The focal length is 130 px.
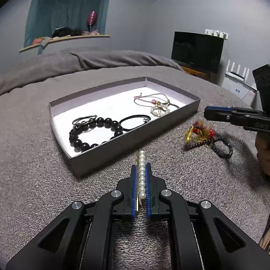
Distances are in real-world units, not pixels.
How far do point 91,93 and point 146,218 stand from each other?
0.28 metres

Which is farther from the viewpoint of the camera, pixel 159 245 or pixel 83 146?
pixel 83 146

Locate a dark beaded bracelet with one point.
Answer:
[222, 148]

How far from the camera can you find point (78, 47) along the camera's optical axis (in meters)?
1.63

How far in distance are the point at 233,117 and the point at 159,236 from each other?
168mm

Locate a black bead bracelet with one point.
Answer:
[95,133]

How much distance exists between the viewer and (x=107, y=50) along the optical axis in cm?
67.6

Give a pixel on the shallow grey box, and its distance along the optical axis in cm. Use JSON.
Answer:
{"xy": [104, 149], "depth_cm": 13.6}

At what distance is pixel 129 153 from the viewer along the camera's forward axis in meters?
0.17

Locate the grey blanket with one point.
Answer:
(27, 155)

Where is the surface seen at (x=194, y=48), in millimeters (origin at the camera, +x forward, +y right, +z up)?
(1157, 693, 1049)

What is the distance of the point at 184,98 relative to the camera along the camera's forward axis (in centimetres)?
30.2

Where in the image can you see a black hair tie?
(135, 122)

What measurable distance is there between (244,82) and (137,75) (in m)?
1.15

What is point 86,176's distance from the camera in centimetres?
13.6

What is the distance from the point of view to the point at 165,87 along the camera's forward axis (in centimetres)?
33.8

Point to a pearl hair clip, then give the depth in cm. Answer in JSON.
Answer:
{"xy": [141, 176], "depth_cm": 10.8}

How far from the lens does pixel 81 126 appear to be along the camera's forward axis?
0.20 m

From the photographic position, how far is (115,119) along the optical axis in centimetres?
23.5

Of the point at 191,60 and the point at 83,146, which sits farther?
the point at 191,60

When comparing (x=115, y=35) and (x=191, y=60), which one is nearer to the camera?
(x=191, y=60)

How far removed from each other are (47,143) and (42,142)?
0.01m

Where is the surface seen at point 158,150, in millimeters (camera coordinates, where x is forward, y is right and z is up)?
(175, 33, -21)
